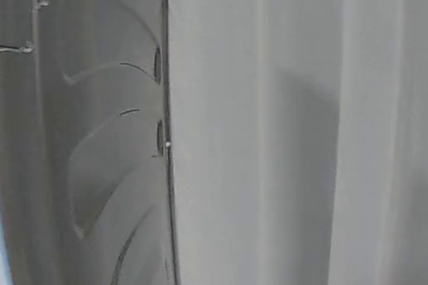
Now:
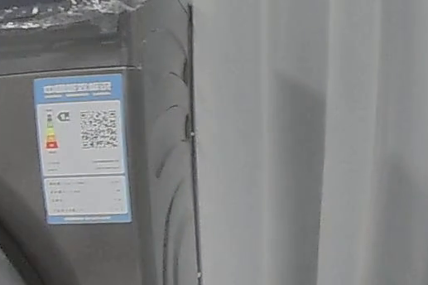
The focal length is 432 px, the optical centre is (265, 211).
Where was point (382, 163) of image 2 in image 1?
[404, 179]
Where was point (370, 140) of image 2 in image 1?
[391, 151]
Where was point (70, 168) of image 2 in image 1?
out of view
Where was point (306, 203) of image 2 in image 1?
[313, 229]
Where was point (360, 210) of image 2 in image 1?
[378, 236]
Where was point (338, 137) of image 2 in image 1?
[353, 148]
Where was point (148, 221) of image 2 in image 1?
out of view
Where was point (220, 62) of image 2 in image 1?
[204, 53]
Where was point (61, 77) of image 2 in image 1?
out of view
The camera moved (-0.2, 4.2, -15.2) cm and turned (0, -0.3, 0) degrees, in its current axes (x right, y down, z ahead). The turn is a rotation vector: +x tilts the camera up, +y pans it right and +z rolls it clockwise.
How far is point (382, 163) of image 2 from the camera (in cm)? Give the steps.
In image 1: (404, 179)
Lens distortion: small
Corrected for the turn = (404, 179) rotated by (0, 0.3, 0) degrees = (407, 179)
Disparity in x = 407 − 382 = 25 px
Pixels from centre = 407 − 265 = 142 px
Depth = (focal length × move right − pixels from centre × move ahead) / disparity = (432 × (-0.2) − 142 × (-15.2)) / 25 = (-86.4 − (-2158.4)) / 25 = 2072 / 25 = 82.9 cm
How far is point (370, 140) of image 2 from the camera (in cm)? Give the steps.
In image 1: (391, 151)
Lens distortion: small
Corrected for the turn = (391, 151) rotated by (0, 0.3, 0) degrees = (393, 151)
Disparity in x = 393 − 370 = 23 px
Pixels from centre = 393 − 265 = 128 px
Depth = (focal length × move right − pixels from centre × move ahead) / disparity = (432 × (-0.2) − 128 × (-15.2)) / 23 = (-86.4 − (-1945.6)) / 23 = 1859.2 / 23 = 80.8 cm
